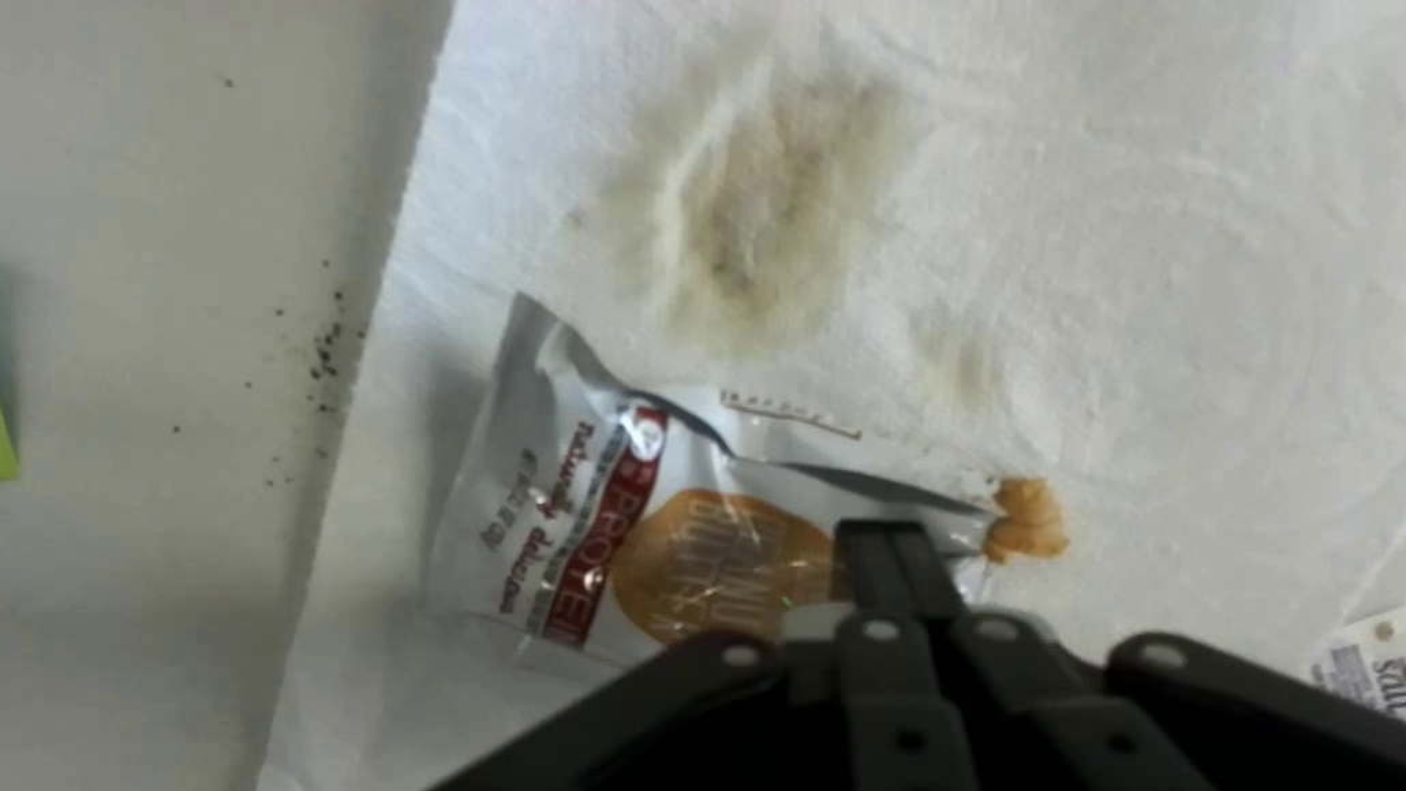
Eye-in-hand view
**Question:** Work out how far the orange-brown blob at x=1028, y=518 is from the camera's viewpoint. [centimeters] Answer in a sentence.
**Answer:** The orange-brown blob at x=1028, y=518 has a depth from the camera of 17.8 centimeters.

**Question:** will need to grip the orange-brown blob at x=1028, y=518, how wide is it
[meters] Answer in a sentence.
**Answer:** The real width of the orange-brown blob at x=1028, y=518 is roughly 0.013 meters.

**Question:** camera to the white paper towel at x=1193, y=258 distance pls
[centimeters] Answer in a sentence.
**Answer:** Measured from the camera, the white paper towel at x=1193, y=258 is 16.7 centimeters away.

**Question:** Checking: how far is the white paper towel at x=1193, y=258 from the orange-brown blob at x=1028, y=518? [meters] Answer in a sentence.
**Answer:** Taking depth into account, the white paper towel at x=1193, y=258 and the orange-brown blob at x=1028, y=518 are 0.051 meters apart.

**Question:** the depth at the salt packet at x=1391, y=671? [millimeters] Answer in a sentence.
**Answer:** Seen from the camera, the salt packet at x=1391, y=671 lies at a depth of 187 millimeters.

